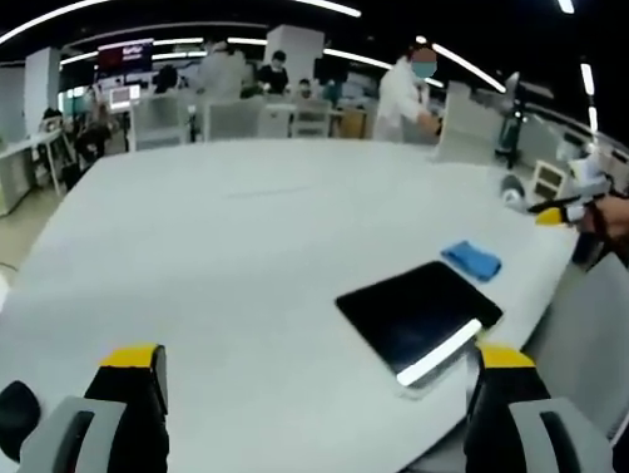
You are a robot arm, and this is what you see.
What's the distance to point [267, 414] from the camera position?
19.9 cm
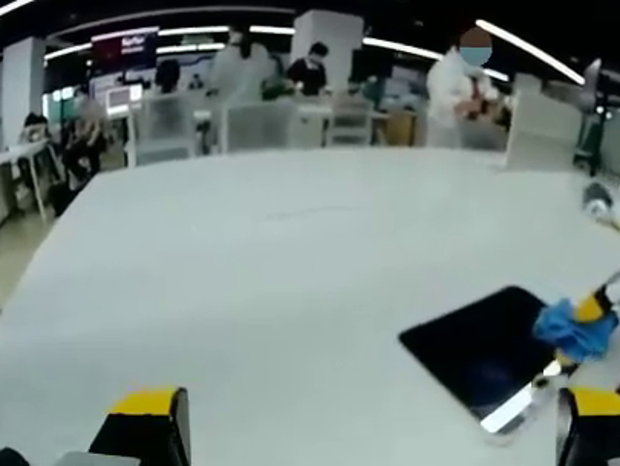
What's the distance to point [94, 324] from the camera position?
32.7 cm
